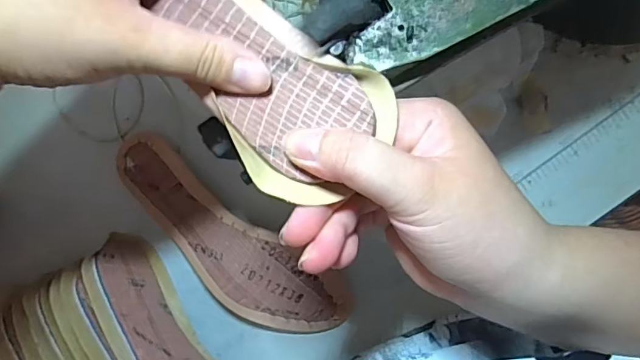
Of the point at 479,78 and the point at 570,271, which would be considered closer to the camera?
the point at 570,271

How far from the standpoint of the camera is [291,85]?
0.695ft

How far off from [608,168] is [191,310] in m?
0.365

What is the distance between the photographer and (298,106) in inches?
8.29

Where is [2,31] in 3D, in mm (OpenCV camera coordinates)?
(-104, -48, 158)

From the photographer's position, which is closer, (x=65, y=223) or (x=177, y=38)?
(x=177, y=38)

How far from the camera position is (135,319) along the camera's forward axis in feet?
1.196

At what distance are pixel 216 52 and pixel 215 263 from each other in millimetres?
223

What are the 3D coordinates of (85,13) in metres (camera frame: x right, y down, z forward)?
(-0.083, -0.059, 0.171)

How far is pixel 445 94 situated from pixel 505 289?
0.713 ft

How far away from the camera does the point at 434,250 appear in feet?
0.637

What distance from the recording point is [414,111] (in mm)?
212

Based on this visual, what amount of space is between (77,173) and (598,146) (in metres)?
0.436

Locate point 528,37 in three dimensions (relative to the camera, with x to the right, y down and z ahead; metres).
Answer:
(0.165, -0.113, 0.383)

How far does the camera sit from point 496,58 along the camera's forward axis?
14.98 inches

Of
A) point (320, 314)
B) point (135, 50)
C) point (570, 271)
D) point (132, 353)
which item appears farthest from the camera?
point (320, 314)

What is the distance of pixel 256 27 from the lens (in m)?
0.217

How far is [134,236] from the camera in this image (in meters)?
0.404

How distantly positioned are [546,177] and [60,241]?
412mm

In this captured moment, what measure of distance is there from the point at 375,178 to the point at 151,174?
26.1cm

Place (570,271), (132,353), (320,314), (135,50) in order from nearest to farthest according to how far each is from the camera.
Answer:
(135,50) → (570,271) → (132,353) → (320,314)

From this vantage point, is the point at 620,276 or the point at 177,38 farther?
the point at 620,276

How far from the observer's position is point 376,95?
21.1 centimetres
